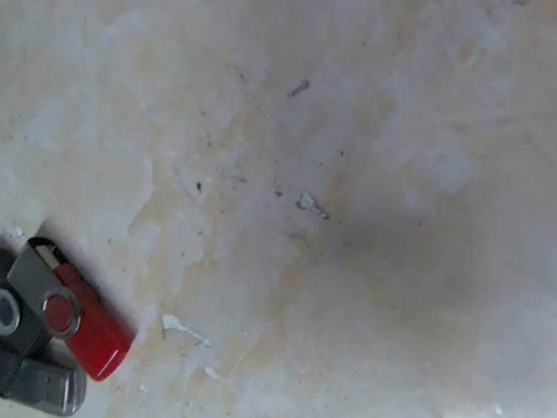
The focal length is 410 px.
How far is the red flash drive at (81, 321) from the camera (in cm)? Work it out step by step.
Real span ≈ 5.4 cm
Edge pixels: (20, 252), (119, 364)
Span in pixels = √((119 − 20)² + (364 − 252)²) = 149 px
Distance = focal length × real span / span in pixels = 410 × 5.4 / 149 = 14.9 cm
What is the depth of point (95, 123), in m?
0.152
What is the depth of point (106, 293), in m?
0.157
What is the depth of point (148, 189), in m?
0.148
